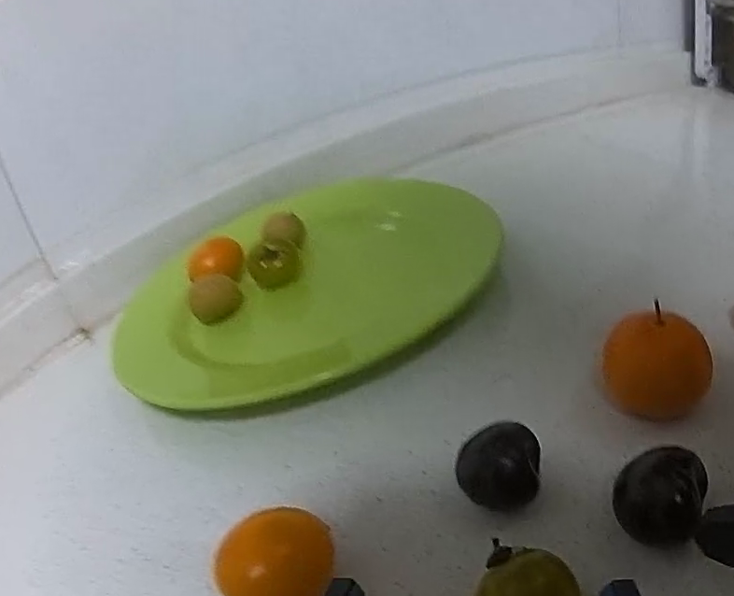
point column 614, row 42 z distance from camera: 21.8 inches
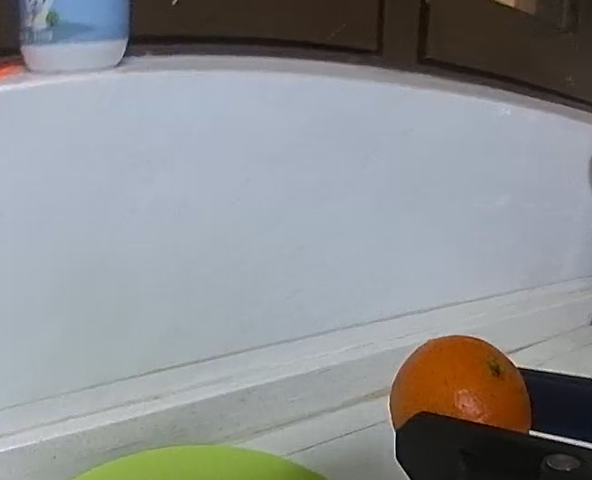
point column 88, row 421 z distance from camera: 12.1 inches
